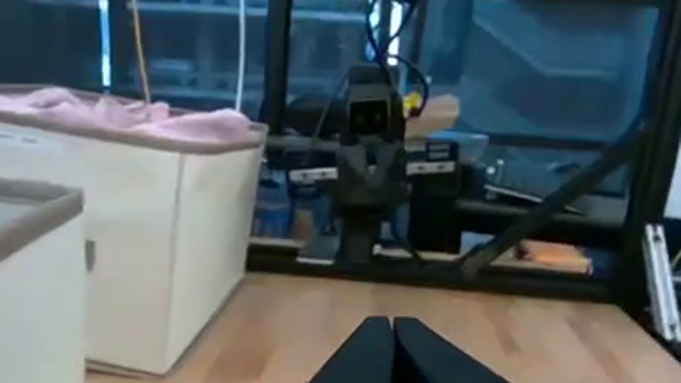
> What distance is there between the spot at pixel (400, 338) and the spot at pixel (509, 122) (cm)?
279.2cm
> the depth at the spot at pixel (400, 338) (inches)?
3.6in
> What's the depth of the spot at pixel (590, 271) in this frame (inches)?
32.7in
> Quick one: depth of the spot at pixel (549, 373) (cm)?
55.7cm
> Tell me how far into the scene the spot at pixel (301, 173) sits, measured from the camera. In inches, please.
24.7in
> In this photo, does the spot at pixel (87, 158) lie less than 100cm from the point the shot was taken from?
yes
